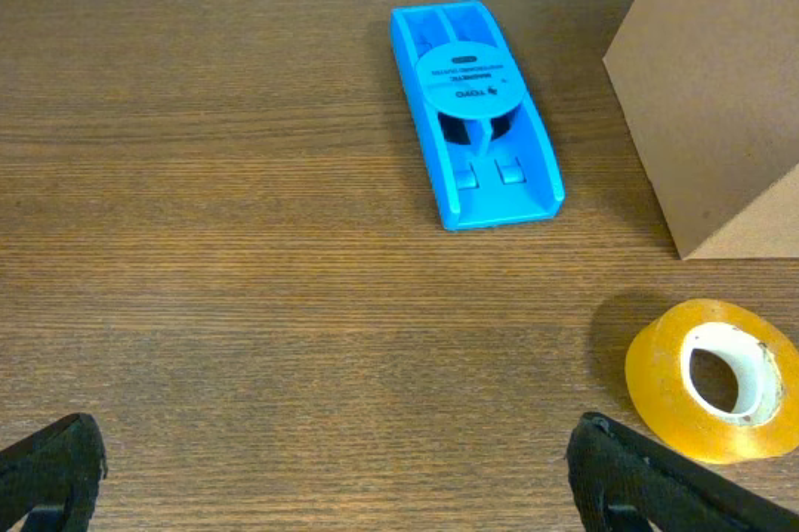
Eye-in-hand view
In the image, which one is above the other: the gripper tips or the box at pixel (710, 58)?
the box at pixel (710, 58)

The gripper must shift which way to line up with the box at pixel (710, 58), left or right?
right

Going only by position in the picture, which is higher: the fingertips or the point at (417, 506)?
the fingertips

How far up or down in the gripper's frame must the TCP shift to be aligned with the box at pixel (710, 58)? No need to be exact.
up by 6 cm

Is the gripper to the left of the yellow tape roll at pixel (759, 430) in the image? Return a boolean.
true

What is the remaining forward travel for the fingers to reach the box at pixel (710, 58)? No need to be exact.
approximately 14 cm

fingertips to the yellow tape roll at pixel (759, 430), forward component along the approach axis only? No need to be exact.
approximately 5 cm

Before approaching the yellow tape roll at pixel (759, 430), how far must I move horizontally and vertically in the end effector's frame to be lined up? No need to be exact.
right by 14 cm, down by 5 cm

